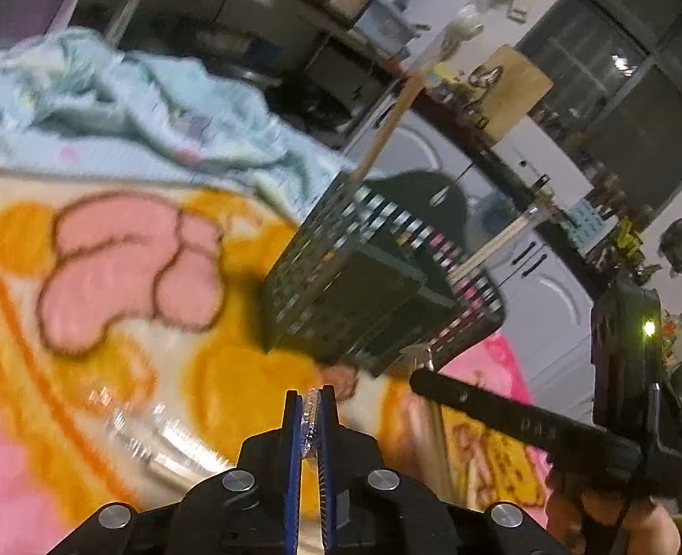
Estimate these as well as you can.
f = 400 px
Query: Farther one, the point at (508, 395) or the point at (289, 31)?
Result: The point at (289, 31) is further away.
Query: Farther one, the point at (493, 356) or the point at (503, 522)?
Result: The point at (493, 356) is further away.
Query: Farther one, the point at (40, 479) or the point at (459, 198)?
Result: The point at (459, 198) is further away.
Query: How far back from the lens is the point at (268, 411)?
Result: About 24 cm from the camera.
